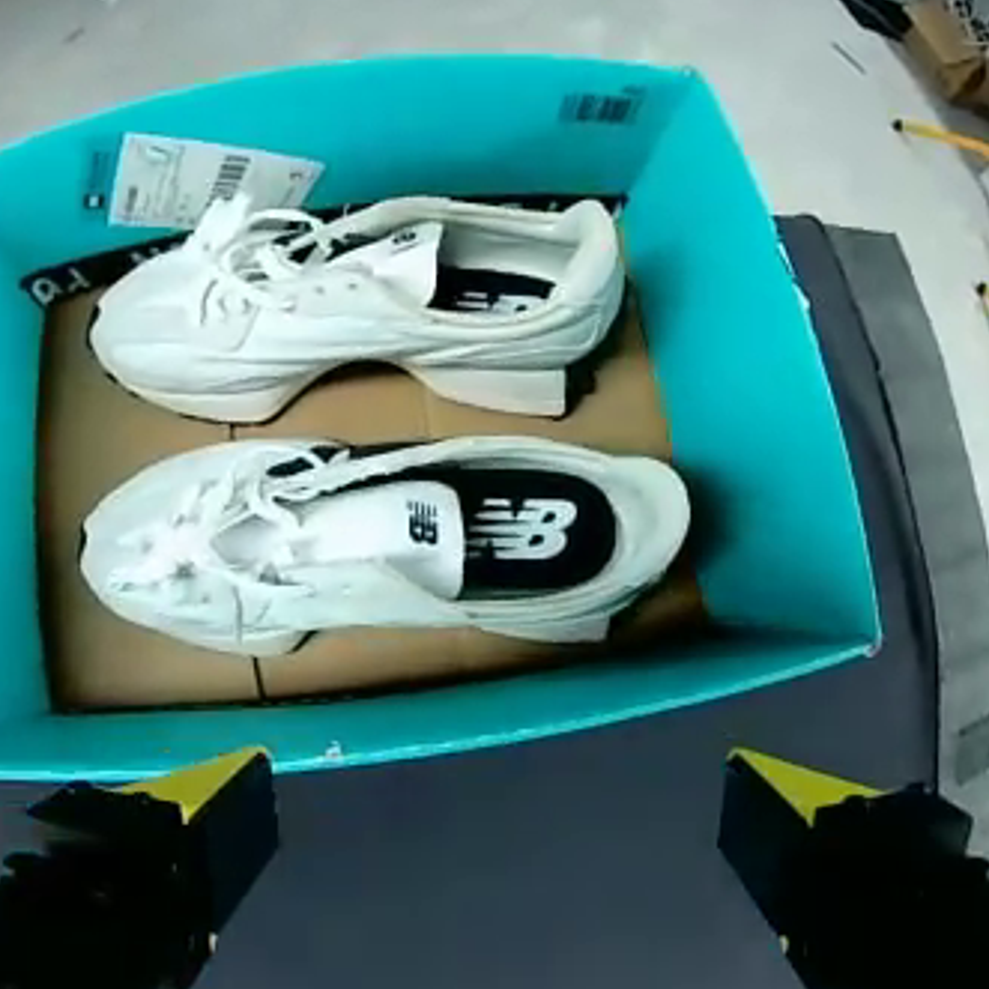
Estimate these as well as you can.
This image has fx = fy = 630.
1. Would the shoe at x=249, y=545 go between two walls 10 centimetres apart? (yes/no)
yes
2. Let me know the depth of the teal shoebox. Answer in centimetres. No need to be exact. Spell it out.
twenty-six centimetres
